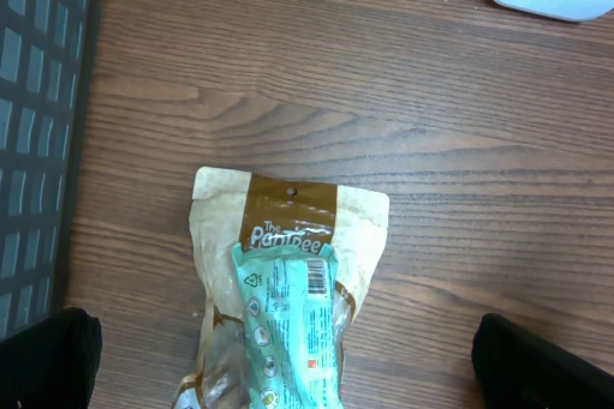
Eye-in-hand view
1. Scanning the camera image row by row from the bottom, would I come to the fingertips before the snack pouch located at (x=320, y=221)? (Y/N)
Y
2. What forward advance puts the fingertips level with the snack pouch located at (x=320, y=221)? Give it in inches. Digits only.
7.3
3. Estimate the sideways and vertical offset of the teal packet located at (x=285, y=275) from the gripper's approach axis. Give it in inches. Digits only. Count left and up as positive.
[-0.1, -3.7]
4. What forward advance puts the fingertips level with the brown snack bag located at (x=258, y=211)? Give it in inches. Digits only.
7.3
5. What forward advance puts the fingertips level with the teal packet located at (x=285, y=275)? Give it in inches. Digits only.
5.7
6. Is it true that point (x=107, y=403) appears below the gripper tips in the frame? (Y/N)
Y
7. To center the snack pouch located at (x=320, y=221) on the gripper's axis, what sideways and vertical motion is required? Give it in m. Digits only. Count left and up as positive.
[-0.029, -0.076]
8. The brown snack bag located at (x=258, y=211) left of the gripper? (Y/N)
Y
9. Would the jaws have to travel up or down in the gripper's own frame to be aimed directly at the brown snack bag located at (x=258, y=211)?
down
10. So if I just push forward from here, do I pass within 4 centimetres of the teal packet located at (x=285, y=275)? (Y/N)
N
